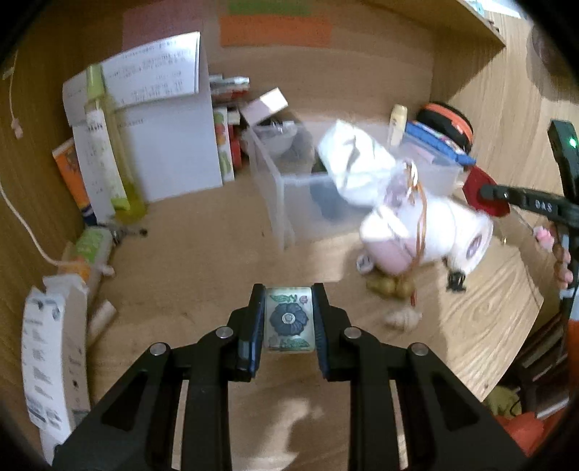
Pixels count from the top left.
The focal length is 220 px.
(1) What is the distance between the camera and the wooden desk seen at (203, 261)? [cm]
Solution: It's about 20.5 cm away.
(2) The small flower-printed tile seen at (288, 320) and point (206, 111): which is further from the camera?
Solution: The farther one is point (206, 111).
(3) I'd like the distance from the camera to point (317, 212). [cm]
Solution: 19.8 cm.
